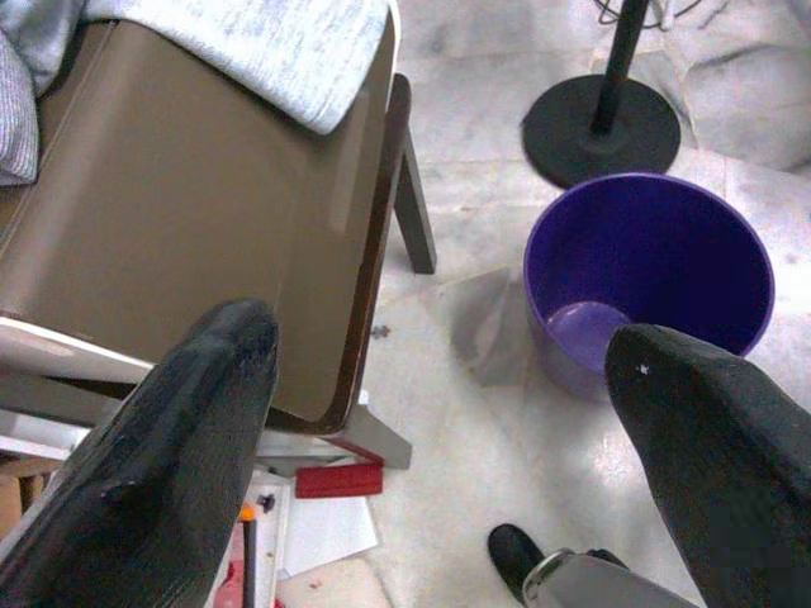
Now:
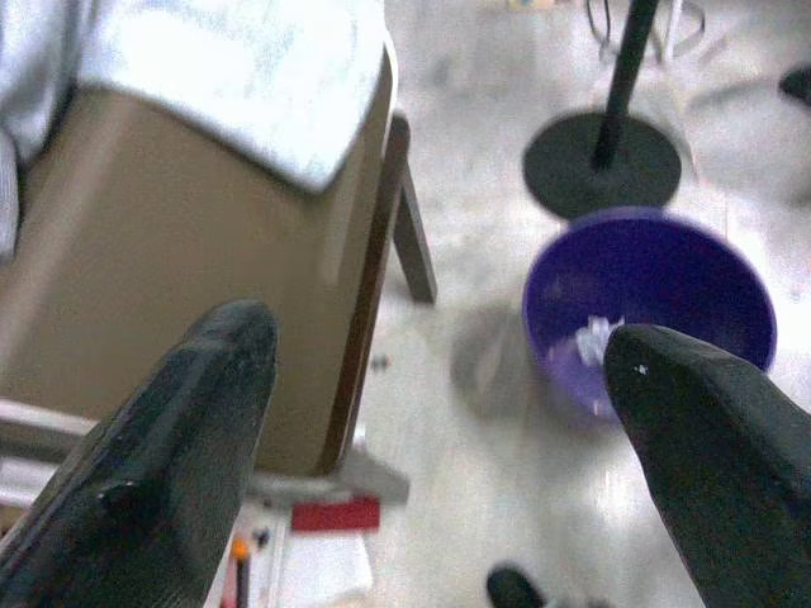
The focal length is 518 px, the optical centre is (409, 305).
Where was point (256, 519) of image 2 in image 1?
[261, 485]
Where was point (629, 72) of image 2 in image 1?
[629, 38]
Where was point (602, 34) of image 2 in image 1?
[602, 0]
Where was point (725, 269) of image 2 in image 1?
[725, 229]
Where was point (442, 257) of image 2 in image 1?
[442, 227]
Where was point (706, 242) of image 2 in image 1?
[707, 205]
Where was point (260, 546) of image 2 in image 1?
[265, 510]
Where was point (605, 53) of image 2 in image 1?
[604, 19]
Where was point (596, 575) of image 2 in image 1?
[594, 533]
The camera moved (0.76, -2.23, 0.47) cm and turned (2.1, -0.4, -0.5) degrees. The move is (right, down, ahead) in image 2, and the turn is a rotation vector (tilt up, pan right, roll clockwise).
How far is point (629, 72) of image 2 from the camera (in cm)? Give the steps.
Same point in image 1: (629, 38)
Lens distortion: small
Without the rotation = (629, 38) rotated by (-2.1, 0.4, 0.5) degrees = (632, 63)
Shift in y = 63 - 72 = -9 px, too small to triangulate
Depth ~ 79.8 cm
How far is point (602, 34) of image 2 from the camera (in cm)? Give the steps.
Same point in image 1: (602, 0)
Lens distortion: small
Without the rotation = (602, 0) rotated by (-2.1, 0.4, 0.5) degrees = (605, 26)
Shift in y = 26 - 34 = -8 px, too small to triangulate
Depth ~ 113.8 cm
